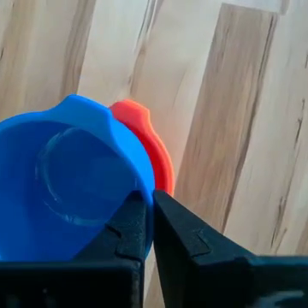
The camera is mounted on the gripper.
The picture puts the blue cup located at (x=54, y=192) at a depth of 13 centimeters.
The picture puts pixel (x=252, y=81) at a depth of 21 centimeters.
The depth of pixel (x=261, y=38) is 20 centimeters.
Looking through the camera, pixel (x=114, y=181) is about 13 centimeters away.
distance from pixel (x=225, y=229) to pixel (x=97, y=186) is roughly 13 centimeters
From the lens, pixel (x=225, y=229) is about 22 centimeters away.
